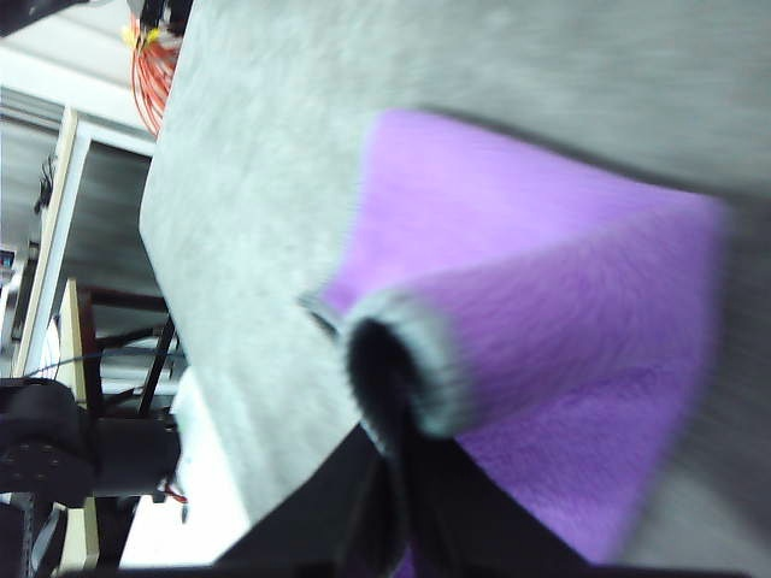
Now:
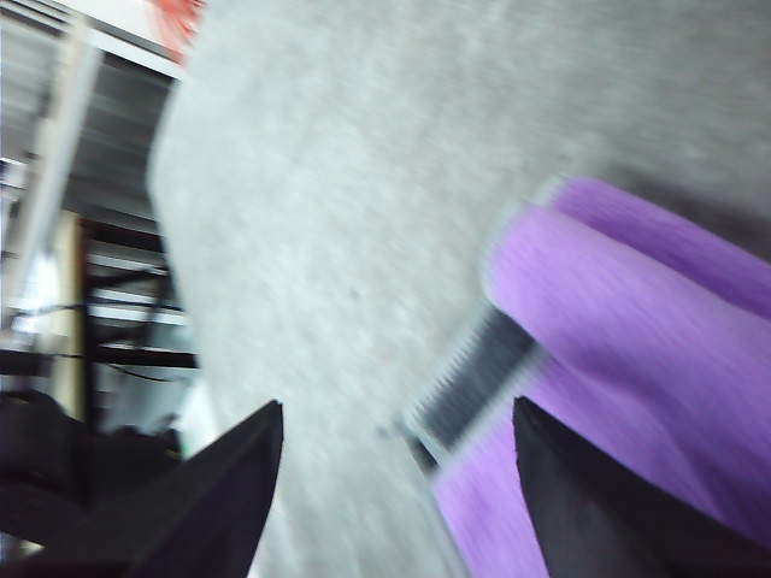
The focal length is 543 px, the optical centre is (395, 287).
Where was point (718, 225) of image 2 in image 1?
[467, 120]
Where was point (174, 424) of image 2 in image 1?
[169, 410]
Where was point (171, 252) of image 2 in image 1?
[159, 275]
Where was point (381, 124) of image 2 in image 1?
[298, 123]
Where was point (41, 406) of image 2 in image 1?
[56, 388]
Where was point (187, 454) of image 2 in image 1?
[181, 428]
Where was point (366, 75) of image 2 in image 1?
[287, 92]
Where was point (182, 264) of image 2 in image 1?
[168, 280]
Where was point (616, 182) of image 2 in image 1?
[422, 113]
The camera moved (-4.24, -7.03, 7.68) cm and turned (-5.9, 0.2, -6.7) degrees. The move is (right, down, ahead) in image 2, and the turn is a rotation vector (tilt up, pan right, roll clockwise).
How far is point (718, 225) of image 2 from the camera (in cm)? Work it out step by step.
Same point in image 1: (467, 120)
Lens distortion: small
Corrected for the turn = (467, 120) rotated by (5.9, -0.2, 6.7) degrees = (491, 67)
Parallax in x = 491 − 718 = -227 px
Pixels from centre = 491 − 395 = 96 px
Depth = (focal length × move right − pixels from centre × move ahead) / parallax = (543 × (-4.24) − 96 × 7.68) / (-227) = (-2302.32 − 737.28) / (-227) = -3039.6 / (-227) = 13.4 cm
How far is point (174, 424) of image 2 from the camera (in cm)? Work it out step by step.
Same point in image 1: (169, 410)
Lens distortion: small
Corrected for the turn = (169, 410) rotated by (5.9, -0.2, 6.7) degrees = (161, 326)
Parallax in y = 326 − 424 = -98 px
Pixels from centre = 326 − 287 = 39 px
Depth = (focal length × move down − pixels from centre × move ahead) / parallax = (543 × (-7.03) − 39 × 7.68) / (-98) = (-3817.29 − 299.52) / (-98) = -4116.81 / (-98) = 42.0 cm
